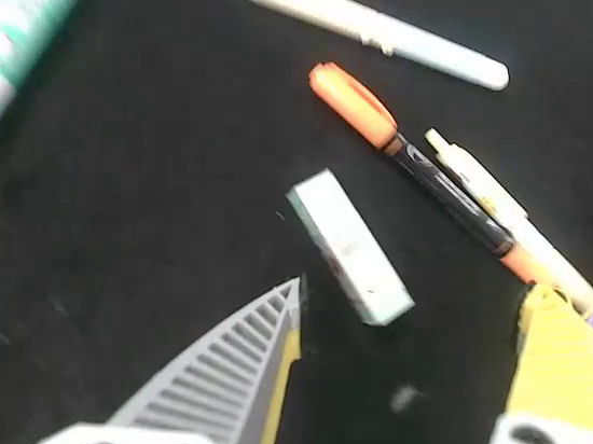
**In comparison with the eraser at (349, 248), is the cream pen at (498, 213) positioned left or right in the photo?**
right

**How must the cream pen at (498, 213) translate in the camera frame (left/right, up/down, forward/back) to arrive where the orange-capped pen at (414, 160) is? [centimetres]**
3.9 cm left, 2.4 cm up, 0.6 cm back

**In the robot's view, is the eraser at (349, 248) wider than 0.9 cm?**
yes

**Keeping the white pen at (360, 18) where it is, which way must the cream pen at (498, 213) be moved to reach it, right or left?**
left

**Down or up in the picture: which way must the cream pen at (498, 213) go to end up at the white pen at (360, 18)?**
up

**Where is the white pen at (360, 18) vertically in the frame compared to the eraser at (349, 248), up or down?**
up

